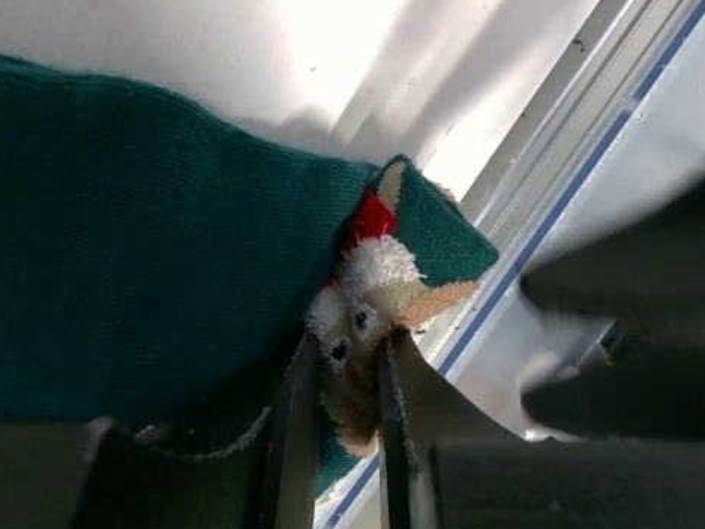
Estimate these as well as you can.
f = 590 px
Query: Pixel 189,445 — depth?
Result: 7.0 centimeters
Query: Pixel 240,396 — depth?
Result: 9.1 centimeters
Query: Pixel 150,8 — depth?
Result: 7.8 centimeters
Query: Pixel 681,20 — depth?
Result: 23.0 centimeters
